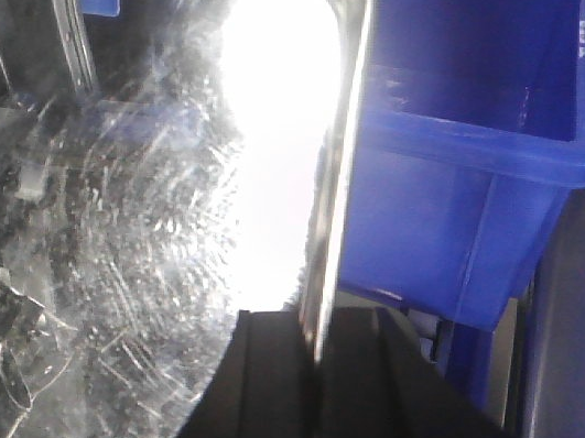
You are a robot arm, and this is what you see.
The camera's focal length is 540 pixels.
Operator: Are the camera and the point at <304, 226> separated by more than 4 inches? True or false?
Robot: true
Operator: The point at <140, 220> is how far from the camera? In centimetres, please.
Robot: 19.6 centimetres
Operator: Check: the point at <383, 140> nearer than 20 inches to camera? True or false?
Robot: true
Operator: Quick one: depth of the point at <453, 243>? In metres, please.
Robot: 0.333 metres
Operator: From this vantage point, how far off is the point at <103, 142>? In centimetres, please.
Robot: 20.9 centimetres
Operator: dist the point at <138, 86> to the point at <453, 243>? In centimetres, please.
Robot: 21.2 centimetres
